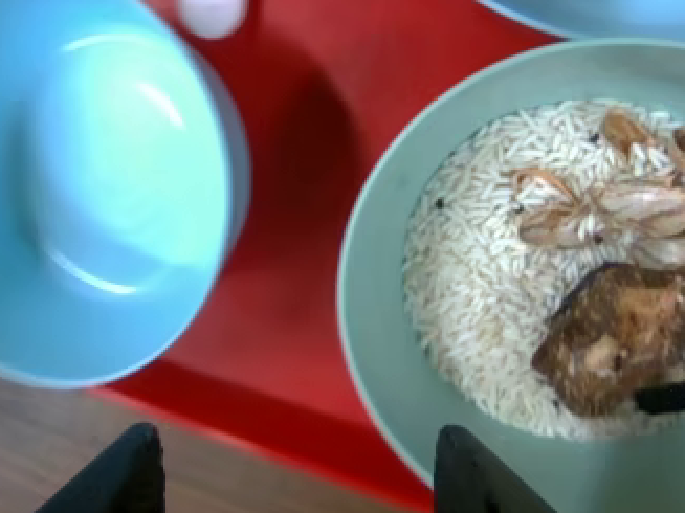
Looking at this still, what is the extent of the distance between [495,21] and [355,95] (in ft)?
0.147

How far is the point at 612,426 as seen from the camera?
19.4cm

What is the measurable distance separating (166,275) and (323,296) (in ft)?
0.175

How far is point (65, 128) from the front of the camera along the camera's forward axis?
22.6cm

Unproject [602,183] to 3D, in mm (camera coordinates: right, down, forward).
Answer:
(69, -20, 185)

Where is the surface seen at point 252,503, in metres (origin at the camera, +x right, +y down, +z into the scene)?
(-0.033, 0.088, 0.248)

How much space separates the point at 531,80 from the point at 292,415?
13.2 cm

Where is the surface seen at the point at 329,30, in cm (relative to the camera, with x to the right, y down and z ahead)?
(-0.4, -6.8, 20.0)

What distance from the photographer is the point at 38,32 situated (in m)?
0.205

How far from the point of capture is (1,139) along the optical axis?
0.225 m

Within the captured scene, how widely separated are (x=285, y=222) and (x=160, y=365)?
7.0cm

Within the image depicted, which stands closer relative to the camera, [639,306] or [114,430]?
[639,306]

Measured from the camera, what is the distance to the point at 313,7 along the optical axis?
19.9 cm

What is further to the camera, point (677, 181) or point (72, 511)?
point (677, 181)

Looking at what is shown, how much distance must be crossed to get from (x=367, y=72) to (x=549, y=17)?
0.176 ft

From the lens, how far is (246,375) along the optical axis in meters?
0.232

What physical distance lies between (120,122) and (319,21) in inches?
2.95

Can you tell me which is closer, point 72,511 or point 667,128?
point 72,511

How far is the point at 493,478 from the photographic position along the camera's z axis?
78 millimetres

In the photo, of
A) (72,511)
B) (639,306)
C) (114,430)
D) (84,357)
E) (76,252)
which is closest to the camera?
(72,511)

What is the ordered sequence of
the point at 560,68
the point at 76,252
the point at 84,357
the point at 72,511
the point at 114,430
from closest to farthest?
the point at 72,511
the point at 560,68
the point at 84,357
the point at 76,252
the point at 114,430

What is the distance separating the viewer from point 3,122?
0.732 feet

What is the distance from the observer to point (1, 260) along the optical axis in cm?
22.5
